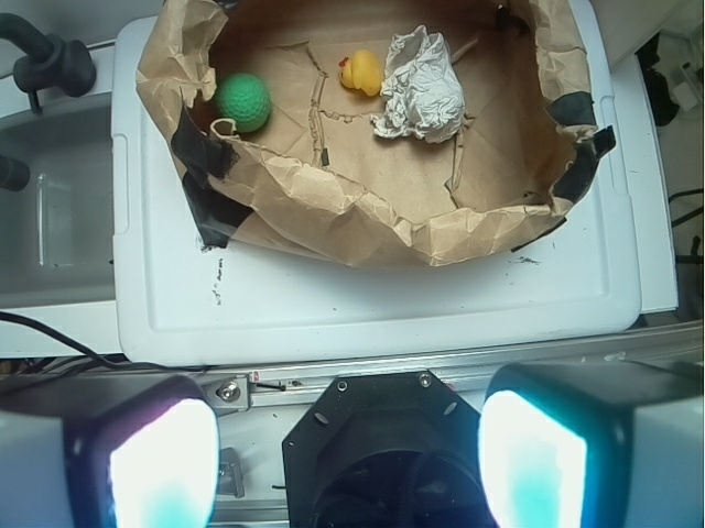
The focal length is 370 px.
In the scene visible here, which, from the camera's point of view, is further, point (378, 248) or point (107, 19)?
point (107, 19)

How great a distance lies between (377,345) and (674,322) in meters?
0.252

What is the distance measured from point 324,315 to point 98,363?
7.93 inches

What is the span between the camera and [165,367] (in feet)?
0.941

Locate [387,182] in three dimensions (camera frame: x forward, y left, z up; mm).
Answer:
(287, -41, 69)

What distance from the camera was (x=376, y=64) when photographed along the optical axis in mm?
281

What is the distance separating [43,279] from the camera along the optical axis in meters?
0.324

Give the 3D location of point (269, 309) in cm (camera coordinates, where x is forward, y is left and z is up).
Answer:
(28.4, 5.1, -3.2)

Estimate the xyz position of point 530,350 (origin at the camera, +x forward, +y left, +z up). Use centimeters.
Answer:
(27.5, -15.1, -6.3)

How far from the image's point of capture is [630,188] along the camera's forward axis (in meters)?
0.282

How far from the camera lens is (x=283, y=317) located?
0.283 metres

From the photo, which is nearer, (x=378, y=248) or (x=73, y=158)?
(x=378, y=248)

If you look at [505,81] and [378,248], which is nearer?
[378,248]

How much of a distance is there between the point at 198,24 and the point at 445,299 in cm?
24.5

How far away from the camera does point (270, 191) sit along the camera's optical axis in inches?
6.90

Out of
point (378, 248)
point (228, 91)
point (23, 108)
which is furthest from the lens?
point (23, 108)

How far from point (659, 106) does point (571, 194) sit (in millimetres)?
240

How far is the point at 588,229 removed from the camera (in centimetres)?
27.9

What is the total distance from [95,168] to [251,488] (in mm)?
316

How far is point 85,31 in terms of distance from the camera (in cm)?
30.1

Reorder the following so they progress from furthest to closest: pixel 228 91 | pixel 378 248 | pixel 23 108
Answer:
1. pixel 23 108
2. pixel 228 91
3. pixel 378 248

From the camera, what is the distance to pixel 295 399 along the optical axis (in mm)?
283

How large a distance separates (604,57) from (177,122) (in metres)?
0.335
